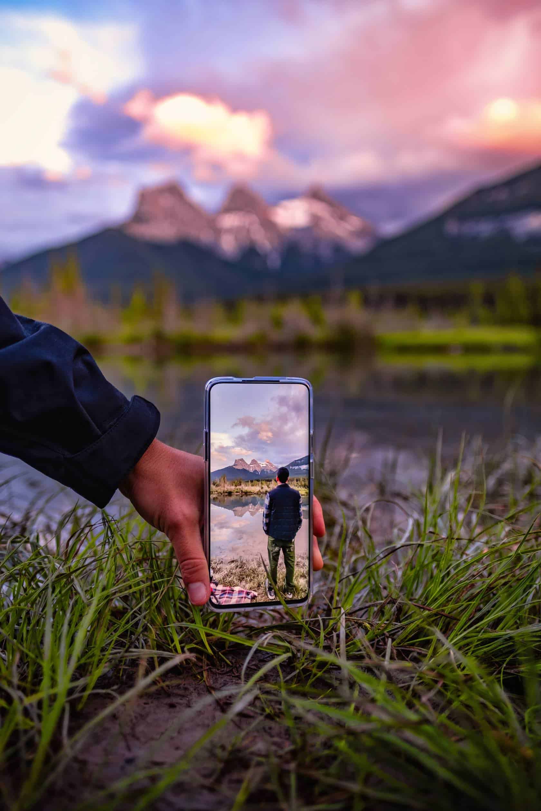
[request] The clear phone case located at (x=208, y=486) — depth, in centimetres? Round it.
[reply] 54 cm
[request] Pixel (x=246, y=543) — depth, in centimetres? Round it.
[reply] 55 cm
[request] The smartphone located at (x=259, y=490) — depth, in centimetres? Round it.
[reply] 55 cm
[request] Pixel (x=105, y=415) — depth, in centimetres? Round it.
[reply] 54 cm
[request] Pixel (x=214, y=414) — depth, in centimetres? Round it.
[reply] 55 cm
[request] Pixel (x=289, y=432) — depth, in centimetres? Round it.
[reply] 56 cm
